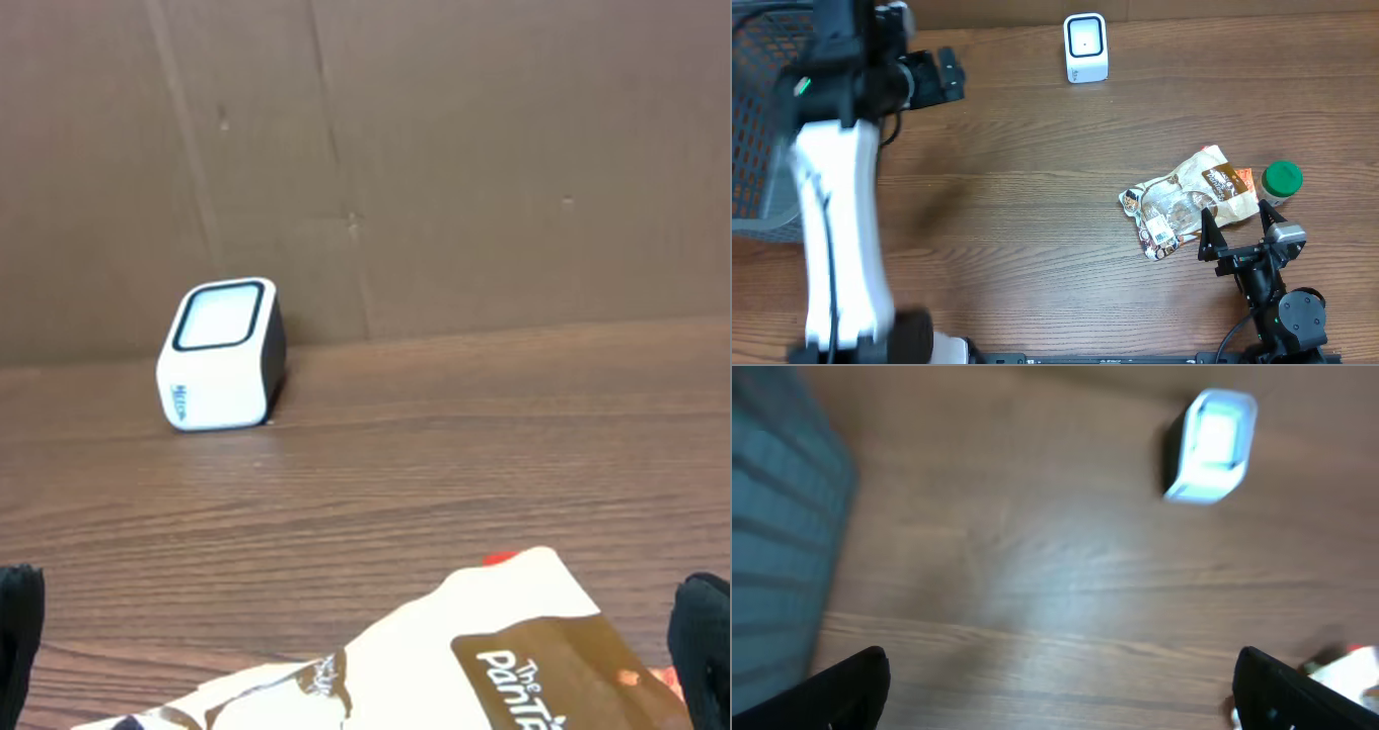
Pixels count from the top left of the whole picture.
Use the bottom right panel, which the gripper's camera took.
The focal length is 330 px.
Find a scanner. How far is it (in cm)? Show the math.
Position in the image: (1215, 435)
Endpoints: (1197, 503), (1215, 389)
Apparent size = sqrt((1215 - 1197)^2 + (503 - 389)^2) = 115 px
True size: about 15.2 cm
Distance from the camera = focal length * true size / apparent size = 330 * 15.2 / 115 = 43.6 cm
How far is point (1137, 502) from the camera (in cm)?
48.4
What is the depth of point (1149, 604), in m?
0.457
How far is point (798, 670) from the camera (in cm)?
33.2
